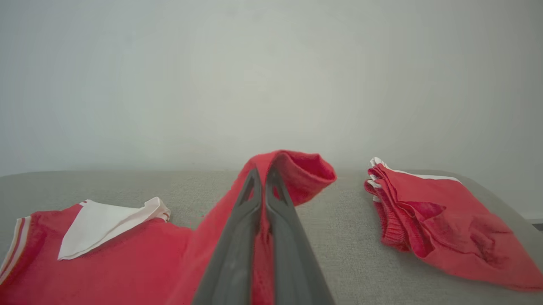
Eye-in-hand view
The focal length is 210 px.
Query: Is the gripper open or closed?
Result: Closed on red fabric
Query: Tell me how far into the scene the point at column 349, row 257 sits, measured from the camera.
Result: 9.1 inches
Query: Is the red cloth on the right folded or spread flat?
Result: The red cloth on the right is folded.
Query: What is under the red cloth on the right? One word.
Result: Table
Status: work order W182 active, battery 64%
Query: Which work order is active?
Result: The active work order is W182.
